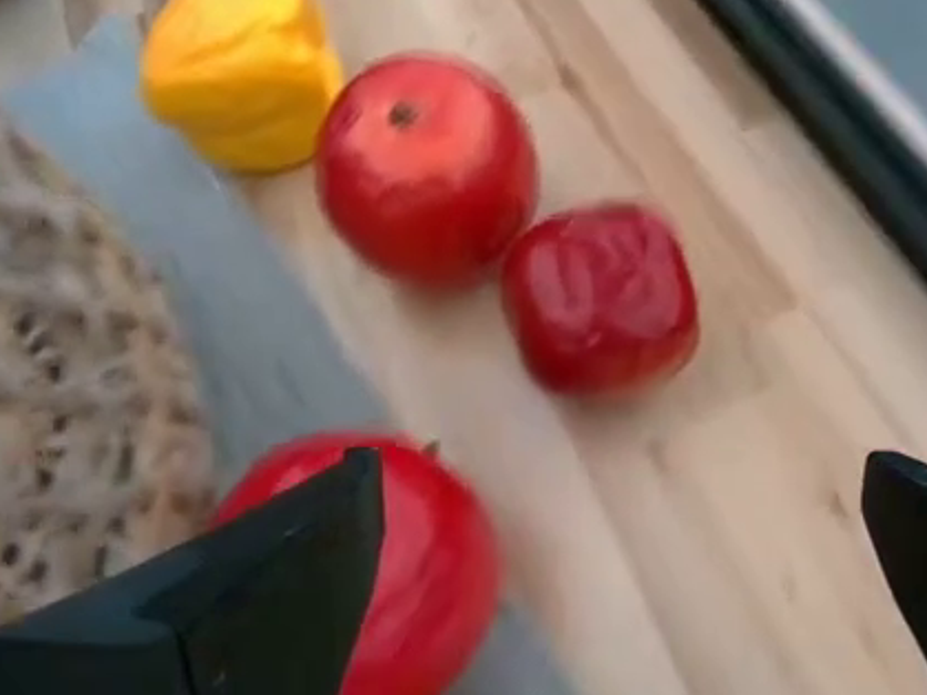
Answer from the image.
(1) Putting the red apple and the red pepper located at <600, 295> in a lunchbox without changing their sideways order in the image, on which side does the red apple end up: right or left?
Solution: Left.
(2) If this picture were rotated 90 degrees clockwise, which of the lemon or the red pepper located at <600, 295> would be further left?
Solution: The red pepper.
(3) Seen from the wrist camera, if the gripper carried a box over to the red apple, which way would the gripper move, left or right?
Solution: Left.
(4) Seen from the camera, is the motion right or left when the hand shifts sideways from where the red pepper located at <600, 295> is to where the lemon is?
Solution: Left.
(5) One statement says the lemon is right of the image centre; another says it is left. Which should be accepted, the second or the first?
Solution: The second.
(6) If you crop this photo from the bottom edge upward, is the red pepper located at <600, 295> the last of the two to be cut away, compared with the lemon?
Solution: No.
